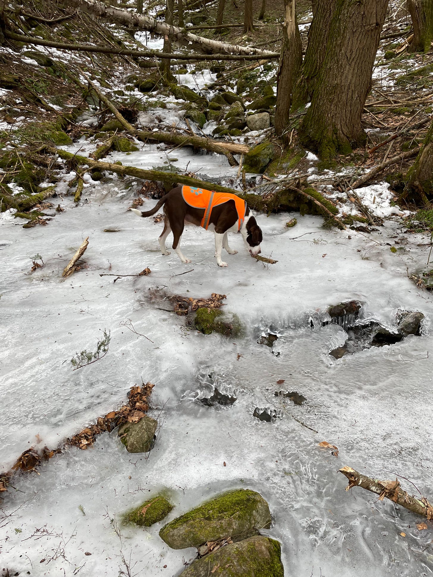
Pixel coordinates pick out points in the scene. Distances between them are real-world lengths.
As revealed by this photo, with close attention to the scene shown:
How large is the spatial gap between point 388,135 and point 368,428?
6.63 metres

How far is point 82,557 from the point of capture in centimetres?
233

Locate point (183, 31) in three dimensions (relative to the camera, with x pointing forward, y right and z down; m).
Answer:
(7.54, -0.72, -5.67)

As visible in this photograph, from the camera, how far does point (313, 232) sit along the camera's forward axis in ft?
20.6

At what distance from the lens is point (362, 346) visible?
4383mm

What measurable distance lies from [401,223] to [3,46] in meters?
14.9

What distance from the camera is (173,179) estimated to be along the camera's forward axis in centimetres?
740

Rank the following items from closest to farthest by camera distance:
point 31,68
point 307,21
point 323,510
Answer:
point 323,510 < point 31,68 < point 307,21

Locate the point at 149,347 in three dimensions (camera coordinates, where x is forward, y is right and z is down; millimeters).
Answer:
(3922, -772, 675)

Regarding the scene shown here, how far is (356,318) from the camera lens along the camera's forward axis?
15.0ft

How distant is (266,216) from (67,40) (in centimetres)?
1533

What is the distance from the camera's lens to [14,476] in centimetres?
276

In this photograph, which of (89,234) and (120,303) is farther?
(89,234)

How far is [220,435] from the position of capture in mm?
3252

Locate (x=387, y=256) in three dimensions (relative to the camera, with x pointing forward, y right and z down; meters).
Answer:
(5.32, 2.66, -0.50)

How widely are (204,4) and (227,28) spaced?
9098mm

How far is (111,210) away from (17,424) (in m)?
5.45

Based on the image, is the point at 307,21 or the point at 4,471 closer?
the point at 4,471

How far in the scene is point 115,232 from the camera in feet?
21.4

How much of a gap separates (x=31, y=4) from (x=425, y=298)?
12.7m

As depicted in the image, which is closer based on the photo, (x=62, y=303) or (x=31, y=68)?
(x=62, y=303)

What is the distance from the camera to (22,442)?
296 centimetres

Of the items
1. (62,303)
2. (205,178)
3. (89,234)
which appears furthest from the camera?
(205,178)
